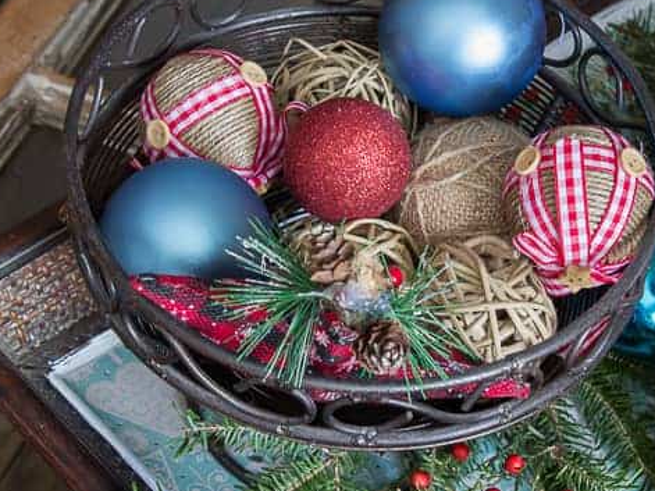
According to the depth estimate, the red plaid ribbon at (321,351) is 70.7 cm from the camera.
